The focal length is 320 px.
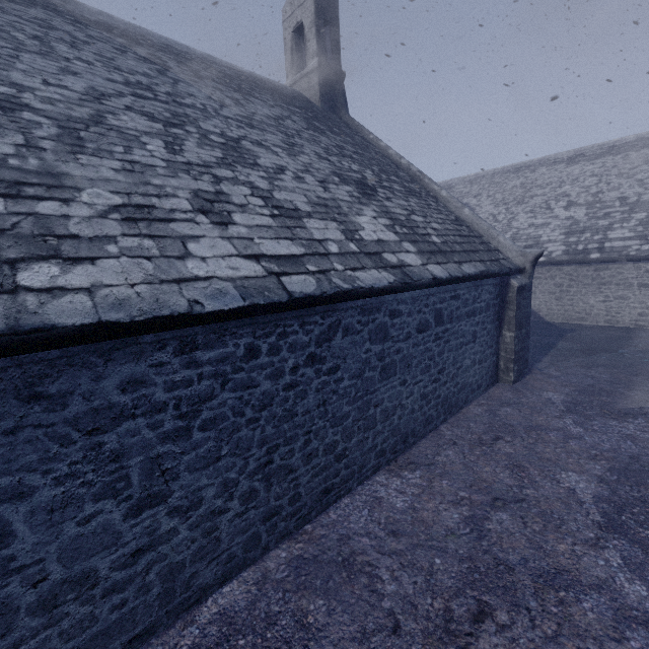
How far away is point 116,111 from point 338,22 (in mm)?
10414

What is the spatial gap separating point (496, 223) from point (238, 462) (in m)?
19.9

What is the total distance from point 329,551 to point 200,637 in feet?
4.65

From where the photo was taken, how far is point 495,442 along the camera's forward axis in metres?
5.64

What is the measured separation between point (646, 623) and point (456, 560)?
1.51m

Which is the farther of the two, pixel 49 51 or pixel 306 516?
pixel 49 51

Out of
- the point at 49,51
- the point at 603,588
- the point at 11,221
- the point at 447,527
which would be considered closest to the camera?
the point at 11,221

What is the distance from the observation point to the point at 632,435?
18.4 ft

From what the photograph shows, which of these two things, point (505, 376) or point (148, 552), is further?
point (505, 376)

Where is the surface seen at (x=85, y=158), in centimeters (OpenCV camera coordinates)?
(-252, -175, 343)

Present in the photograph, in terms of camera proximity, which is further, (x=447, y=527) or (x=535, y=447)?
(x=535, y=447)

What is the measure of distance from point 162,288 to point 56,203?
4.12 ft

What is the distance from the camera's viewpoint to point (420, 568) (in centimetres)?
340

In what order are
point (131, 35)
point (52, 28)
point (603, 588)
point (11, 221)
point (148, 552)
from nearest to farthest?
point (11, 221) < point (148, 552) < point (603, 588) < point (52, 28) < point (131, 35)

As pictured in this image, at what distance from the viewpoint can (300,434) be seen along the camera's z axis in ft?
12.7

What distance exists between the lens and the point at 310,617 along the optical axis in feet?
9.80

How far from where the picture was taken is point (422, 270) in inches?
211

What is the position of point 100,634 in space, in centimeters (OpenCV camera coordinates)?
(-179, 248, 260)

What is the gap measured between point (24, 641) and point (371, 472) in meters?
3.86

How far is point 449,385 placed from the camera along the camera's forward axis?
255 inches

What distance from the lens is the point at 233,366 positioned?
320cm

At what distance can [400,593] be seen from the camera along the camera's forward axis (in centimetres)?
315

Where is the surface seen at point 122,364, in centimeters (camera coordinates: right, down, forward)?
(-158, 31, 254)
